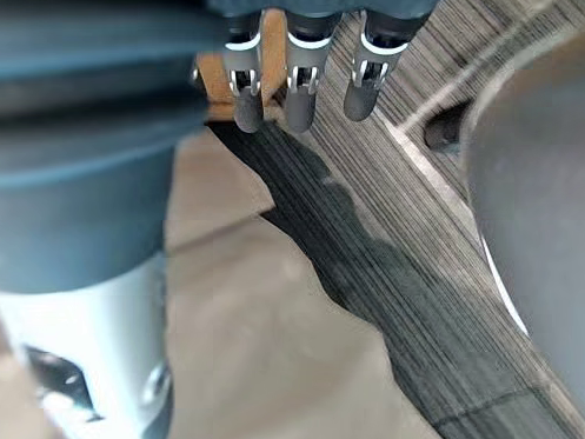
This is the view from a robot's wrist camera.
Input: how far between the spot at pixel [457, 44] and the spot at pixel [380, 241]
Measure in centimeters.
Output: Best guess: 34.2 cm.
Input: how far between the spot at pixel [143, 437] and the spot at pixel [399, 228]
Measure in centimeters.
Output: Best guess: 59.1 cm.
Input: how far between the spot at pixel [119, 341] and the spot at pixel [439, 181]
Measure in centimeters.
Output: Best guess: 61.6 cm.
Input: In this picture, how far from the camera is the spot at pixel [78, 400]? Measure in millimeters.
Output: 72 mm from the camera.
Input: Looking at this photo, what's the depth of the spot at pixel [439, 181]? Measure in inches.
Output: About 24.0 in.
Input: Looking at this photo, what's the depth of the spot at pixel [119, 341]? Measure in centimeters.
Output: About 7.0 cm.
